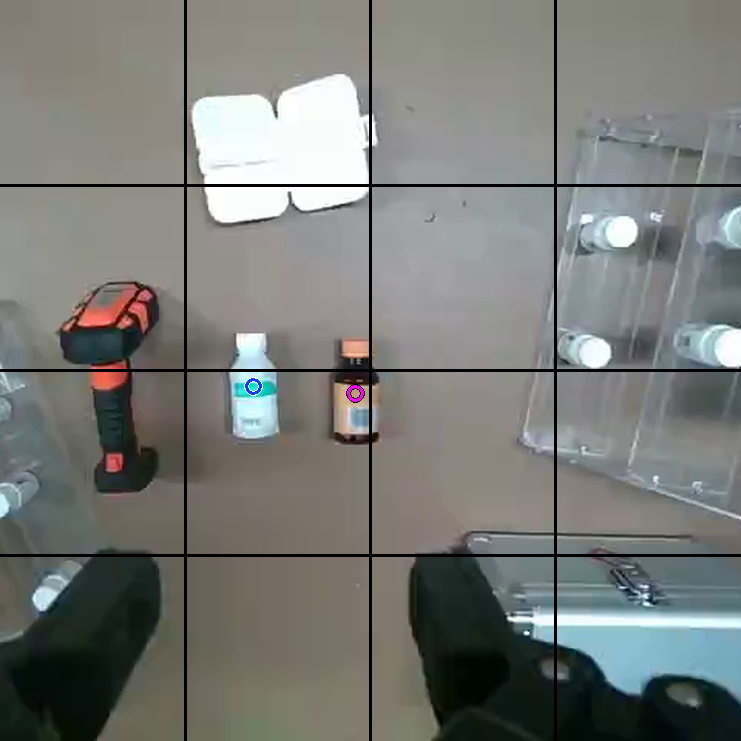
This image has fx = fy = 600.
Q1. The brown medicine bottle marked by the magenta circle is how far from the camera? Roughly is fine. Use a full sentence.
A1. The estimated depth of the brown medicine bottle marked by the magenta circle from the camera is 22 inches.

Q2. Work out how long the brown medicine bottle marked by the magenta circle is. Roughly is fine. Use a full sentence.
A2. Lengthwise, the brown medicine bottle marked by the magenta circle comes in at around 4 inches.

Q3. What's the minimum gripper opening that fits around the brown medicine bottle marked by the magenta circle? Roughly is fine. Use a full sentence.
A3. The physical width of the brown medicine bottle marked by the magenta circle comes out to 2 inches.

